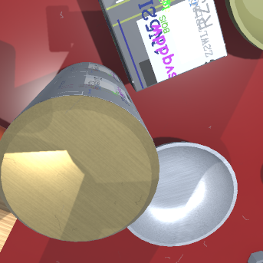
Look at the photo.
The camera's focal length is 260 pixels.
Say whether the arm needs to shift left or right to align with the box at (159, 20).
My answer: right.

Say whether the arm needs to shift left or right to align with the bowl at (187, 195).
My answer: right.

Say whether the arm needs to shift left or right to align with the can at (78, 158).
My answer: left.

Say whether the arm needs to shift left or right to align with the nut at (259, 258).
My answer: right.

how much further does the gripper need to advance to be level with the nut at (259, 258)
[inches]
5.2 inches or so.

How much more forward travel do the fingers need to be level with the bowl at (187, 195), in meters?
That'd be 0.137 meters.

